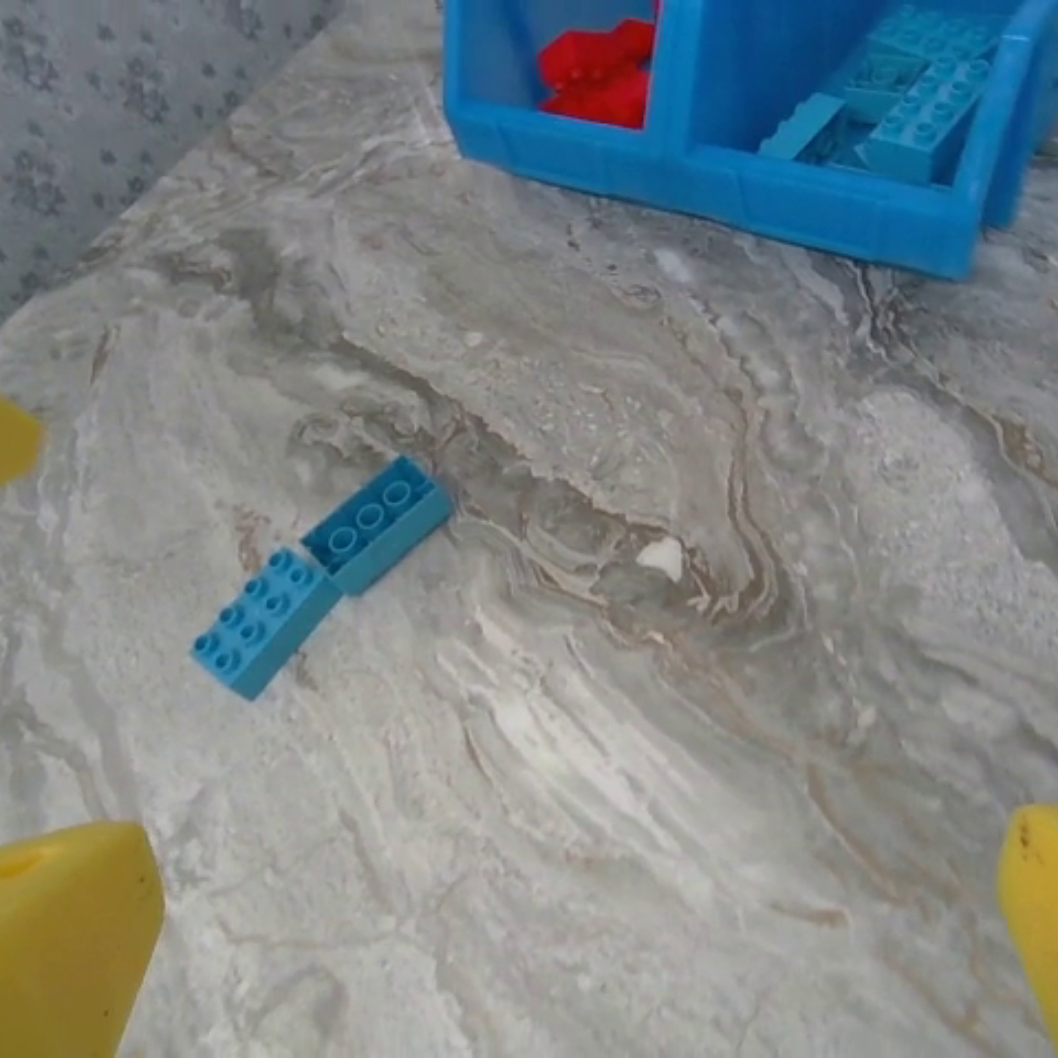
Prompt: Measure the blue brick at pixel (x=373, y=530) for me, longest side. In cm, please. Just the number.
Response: 6

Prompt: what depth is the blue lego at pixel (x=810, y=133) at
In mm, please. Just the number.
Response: 434

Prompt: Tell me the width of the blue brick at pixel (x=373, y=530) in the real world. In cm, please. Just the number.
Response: 4

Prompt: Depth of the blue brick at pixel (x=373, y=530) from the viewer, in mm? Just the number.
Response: 390

